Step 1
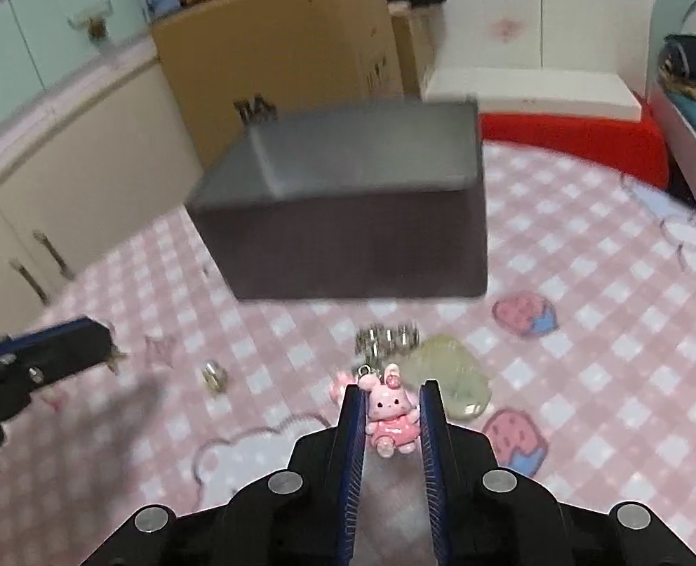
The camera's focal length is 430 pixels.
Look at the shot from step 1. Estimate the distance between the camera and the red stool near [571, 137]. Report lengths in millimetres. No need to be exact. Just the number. 1057
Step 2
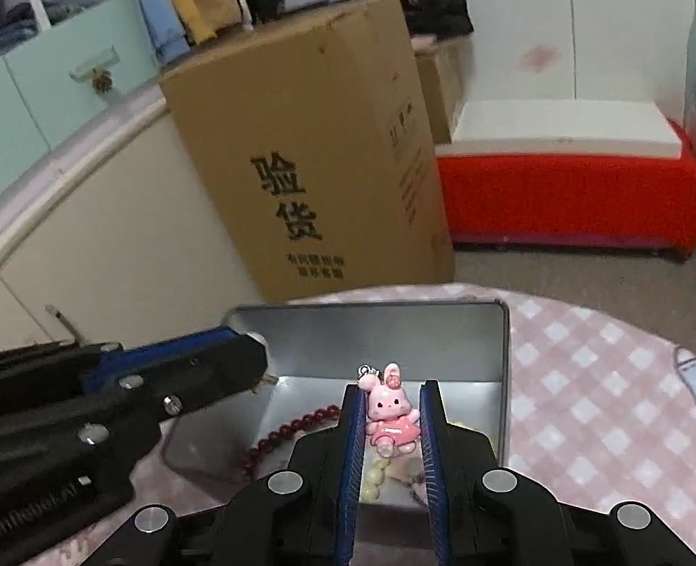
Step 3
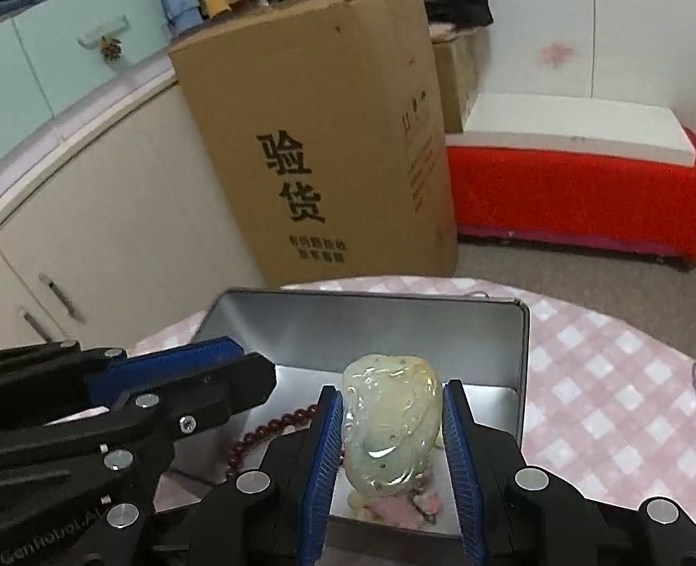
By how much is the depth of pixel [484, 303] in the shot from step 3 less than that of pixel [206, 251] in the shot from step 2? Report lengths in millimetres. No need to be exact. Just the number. 866
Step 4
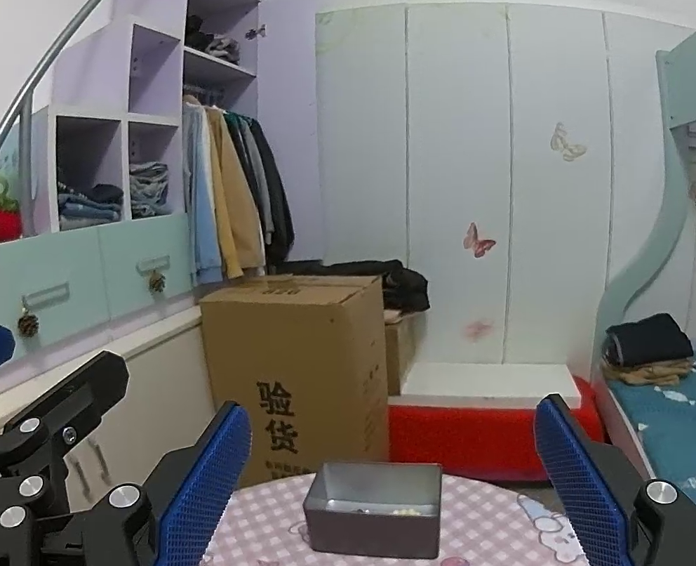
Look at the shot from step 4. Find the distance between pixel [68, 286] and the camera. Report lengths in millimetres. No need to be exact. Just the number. 871
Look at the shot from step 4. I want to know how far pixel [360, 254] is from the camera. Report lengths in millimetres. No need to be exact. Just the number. 1799
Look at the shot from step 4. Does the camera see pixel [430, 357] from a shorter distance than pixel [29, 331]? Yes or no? no
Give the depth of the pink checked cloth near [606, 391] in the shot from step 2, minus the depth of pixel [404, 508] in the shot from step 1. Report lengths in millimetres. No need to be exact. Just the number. 50
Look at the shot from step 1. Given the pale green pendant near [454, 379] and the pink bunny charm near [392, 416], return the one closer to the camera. pink bunny charm
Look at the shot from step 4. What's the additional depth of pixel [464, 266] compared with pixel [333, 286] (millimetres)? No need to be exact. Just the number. 442
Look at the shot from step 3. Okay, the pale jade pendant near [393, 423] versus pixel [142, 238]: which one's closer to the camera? pale jade pendant near [393, 423]
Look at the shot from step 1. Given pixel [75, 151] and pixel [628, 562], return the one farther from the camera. pixel [75, 151]
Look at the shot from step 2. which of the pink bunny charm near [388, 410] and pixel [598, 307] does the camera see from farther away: pixel [598, 307]
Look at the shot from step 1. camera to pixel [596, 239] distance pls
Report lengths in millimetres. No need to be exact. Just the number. 220
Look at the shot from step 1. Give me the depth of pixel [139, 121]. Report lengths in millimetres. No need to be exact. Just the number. 855
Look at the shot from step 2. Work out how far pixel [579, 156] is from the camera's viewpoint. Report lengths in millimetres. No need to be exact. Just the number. 989
